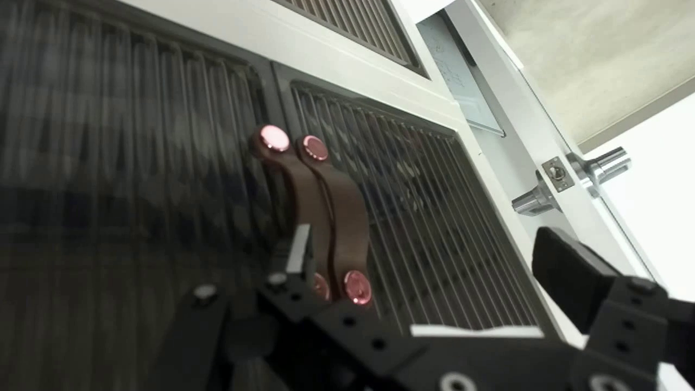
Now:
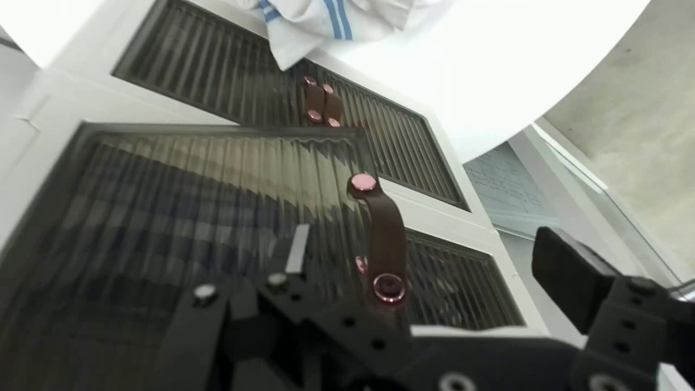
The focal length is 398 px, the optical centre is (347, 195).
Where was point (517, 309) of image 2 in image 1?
[486, 193]
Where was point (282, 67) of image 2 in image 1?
out of view
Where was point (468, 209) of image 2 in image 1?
[426, 76]
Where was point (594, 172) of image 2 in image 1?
[513, 50]
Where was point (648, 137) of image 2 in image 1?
[561, 15]
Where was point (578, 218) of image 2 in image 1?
[513, 93]
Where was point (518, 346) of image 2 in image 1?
on the gripper
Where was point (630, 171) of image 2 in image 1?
[540, 51]
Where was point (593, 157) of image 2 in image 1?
[509, 35]
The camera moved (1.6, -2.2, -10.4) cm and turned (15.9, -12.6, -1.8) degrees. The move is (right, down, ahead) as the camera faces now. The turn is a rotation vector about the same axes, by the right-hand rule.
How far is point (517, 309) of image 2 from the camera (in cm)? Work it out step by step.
Same point in image 1: (486, 193)
Lens distortion: small
Corrected for the turn = (486, 193) rotated by (-15.9, 12.6, 1.8) degrees = (602, 320)
Parallax in x = 602 - 517 = 85 px
Pixels from centre = 602 - 347 = 255 px
Depth = (focal length * move right - pixels from centre * move ahead) / parallax = (398 * 1.6 - 255 * (-10.4)) / 85 = (636.8 - (-2652)) / 85 = 3288.8 / 85 = 38.7 cm
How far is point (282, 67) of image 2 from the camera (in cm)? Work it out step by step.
Same point in image 1: out of view, so can't triangulate
Depth by eye: about 50.2 cm
